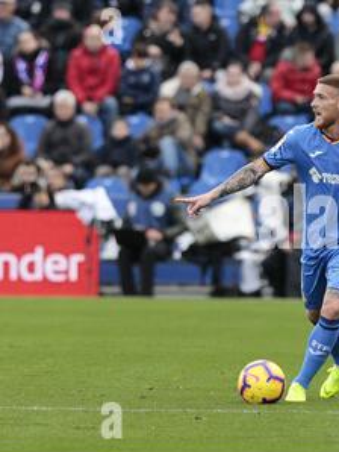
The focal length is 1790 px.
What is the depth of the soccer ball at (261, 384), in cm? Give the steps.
Edges: (237, 381), (286, 381)
Real size ≈ 31.6 cm
Size in the image = 286 − 237 = 49 px
Depth = focal length × real size / size in the image = 1790 × 31.6 / 49 = 1154.4 cm
